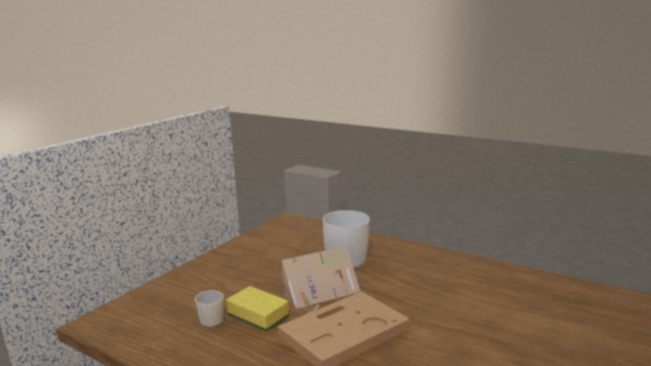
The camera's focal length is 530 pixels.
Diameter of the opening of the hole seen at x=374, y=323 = 0.046 m
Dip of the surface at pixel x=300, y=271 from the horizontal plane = 51°
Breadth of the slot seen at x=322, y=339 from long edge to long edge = 0.019 m
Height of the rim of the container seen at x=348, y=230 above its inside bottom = 0.103 m
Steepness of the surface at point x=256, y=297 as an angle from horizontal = 0°
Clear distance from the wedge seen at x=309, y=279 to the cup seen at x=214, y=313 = 0.139 m
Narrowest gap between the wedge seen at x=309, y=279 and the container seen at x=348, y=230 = 0.049 m
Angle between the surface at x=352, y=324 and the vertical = 90°
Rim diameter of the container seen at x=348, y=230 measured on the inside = 0.107 m
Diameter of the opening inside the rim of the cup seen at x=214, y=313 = 0.052 m
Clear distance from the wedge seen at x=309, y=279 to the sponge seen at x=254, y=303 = 0.030 m
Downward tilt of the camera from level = 18°
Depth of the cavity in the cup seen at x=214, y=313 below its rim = 0.046 m
